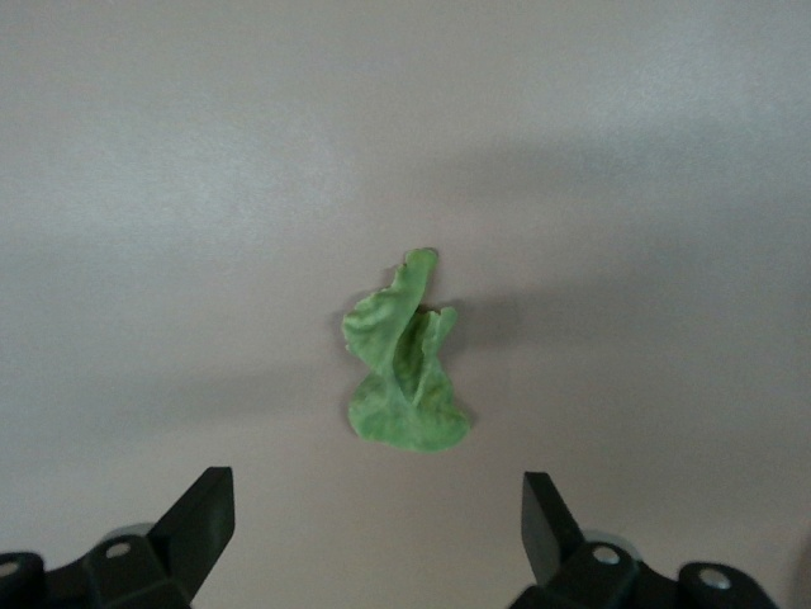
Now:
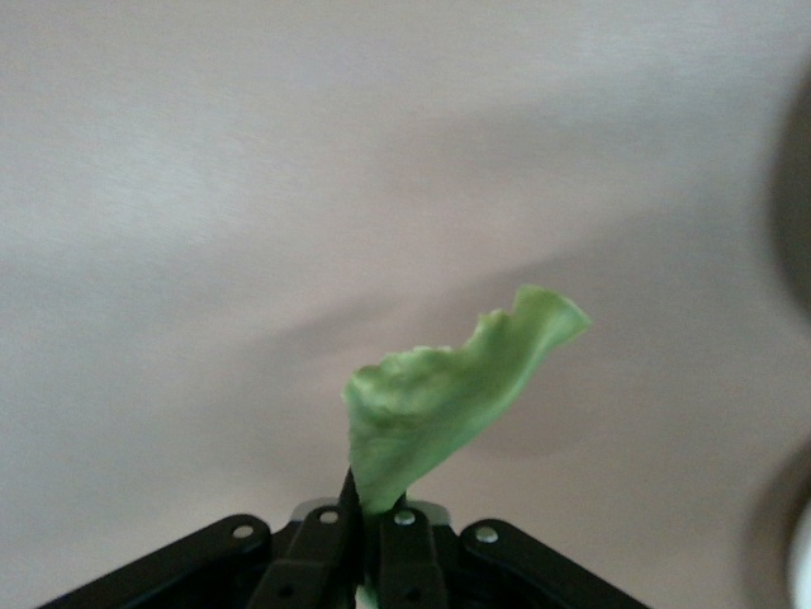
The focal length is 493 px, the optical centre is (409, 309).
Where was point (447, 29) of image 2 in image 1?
[636, 178]
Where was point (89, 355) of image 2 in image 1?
[327, 380]
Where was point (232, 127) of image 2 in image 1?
[473, 227]
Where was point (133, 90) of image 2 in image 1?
[408, 195]
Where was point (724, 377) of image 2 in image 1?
[794, 439]
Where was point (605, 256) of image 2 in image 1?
[719, 343]
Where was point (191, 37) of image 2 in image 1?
[458, 163]
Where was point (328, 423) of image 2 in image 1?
[496, 447]
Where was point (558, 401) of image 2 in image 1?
[669, 446]
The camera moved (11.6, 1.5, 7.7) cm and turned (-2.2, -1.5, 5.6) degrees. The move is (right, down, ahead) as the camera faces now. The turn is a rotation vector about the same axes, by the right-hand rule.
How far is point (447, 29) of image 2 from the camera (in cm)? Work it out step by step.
Same point in image 1: (636, 178)
Lens distortion: small
Corrected for the turn = (636, 178) rotated by (2.2, 1.5, -5.6) degrees = (639, 133)
Parallax in x = 639 - 447 = 192 px
Pixels from centre = 639 - 409 = 230 px
Depth = (focal length * move right - pixels from centre * move ahead) / parallax = (493 * 11.6 - 230 * 7.7) / 192 = (5718.8 - 1771) / 192 = 3947.8 / 192 = 20.6 cm
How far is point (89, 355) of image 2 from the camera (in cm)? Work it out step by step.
Same point in image 1: (327, 380)
Lens distortion: small
Corrected for the turn = (327, 380) rotated by (2.2, 1.5, -5.6) degrees = (347, 368)
Parallax in x = 347 - 89 = 258 px
Pixels from centre = 347 - 409 = -62 px
Depth = (focal length * move right - pixels from centre * move ahead) / parallax = (493 * 11.6 - (-62) * 7.7) / 258 = (5718.8 - (-477.4)) / 258 = 6196.2 / 258 = 24.0 cm
